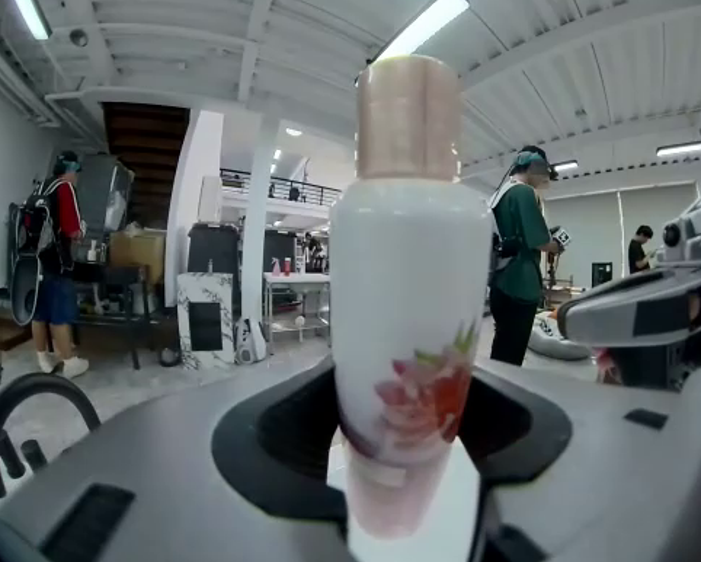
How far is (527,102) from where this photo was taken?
152.9cm

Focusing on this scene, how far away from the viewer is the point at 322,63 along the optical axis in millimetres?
1623

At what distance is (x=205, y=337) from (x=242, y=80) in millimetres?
2528

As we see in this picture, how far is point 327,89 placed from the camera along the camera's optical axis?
2039 mm

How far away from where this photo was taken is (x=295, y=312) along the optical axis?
2987mm

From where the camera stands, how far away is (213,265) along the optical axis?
8.201 ft

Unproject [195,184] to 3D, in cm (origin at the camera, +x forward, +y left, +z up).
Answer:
(274.1, 227.2, 129.1)

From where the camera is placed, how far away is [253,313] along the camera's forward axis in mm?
2448

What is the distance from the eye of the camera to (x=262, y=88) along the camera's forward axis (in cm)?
203.3

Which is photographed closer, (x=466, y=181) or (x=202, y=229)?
(x=202, y=229)

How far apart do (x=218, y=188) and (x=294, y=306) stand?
238.2 centimetres

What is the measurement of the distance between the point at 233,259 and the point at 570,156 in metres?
5.285

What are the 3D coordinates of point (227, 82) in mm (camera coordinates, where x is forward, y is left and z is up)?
(1879, 1574, 2230)

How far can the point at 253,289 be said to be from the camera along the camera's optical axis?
2413 mm

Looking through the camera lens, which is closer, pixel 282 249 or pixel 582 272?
pixel 282 249

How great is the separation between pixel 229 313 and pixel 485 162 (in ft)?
14.677

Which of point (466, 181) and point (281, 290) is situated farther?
point (466, 181)

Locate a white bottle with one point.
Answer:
(407, 344)
